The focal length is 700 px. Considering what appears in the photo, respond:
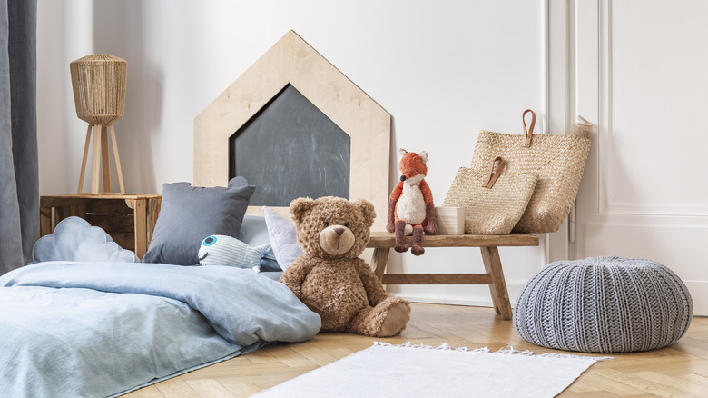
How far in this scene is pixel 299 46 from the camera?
11.1 ft

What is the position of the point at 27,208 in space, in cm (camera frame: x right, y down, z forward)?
(-157, 5, 334)

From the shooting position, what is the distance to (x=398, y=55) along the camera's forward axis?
320cm

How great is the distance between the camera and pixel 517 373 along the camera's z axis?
179 centimetres

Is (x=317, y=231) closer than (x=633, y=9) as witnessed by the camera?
Yes

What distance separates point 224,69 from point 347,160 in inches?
33.3

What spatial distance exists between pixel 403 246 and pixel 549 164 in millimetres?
733

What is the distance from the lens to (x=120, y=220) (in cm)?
360

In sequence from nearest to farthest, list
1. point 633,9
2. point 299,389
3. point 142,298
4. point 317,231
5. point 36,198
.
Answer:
point 299,389, point 142,298, point 317,231, point 633,9, point 36,198

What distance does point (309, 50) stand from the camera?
11.0ft

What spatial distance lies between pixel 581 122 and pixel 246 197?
1451 millimetres

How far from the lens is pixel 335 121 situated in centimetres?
328

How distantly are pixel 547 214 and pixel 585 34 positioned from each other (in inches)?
31.2

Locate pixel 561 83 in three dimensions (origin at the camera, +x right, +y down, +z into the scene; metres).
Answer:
(0.87, -0.48, 2.91)

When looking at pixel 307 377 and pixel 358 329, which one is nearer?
pixel 307 377

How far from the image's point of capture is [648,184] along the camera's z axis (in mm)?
2824

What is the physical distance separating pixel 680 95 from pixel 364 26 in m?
1.40

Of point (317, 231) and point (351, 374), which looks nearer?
point (351, 374)

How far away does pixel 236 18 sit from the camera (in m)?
3.53

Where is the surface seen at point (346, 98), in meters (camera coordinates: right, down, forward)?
(-0.04, -0.47, 3.27)

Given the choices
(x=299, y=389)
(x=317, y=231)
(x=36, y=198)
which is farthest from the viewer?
(x=36, y=198)

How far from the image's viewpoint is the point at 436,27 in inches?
123

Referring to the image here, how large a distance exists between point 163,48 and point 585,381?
2.81 m
